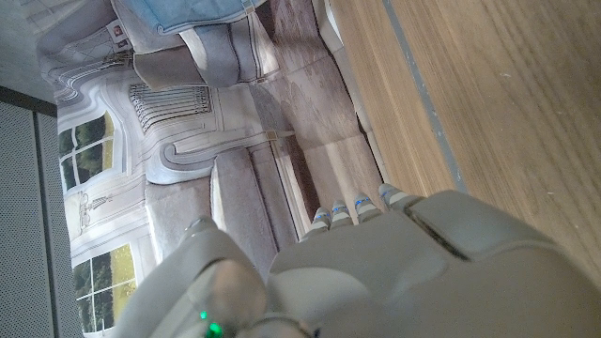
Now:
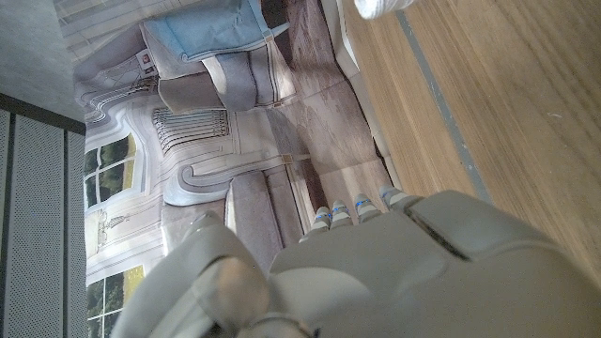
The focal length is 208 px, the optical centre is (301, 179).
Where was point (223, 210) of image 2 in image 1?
[209, 187]
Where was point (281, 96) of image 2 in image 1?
[264, 71]
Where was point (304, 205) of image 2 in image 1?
[289, 180]
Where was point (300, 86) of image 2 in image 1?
[284, 61]
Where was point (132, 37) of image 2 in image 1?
[101, 6]
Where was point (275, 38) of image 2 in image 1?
[256, 10]
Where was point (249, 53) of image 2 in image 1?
[229, 25]
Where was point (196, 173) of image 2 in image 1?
[179, 150]
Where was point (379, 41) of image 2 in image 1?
[360, 12]
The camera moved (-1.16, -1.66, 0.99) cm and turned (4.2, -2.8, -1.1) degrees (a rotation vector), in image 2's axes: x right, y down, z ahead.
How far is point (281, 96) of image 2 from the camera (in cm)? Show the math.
In image 1: (264, 71)
Lens distortion: small, but non-square pixels can throw off triangulation
Depth by eye ~ 60.3 cm
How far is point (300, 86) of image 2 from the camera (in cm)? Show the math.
In image 1: (284, 61)
Lens distortion: small, but non-square pixels can throw off triangulation
Depth by eye ~ 59.3 cm
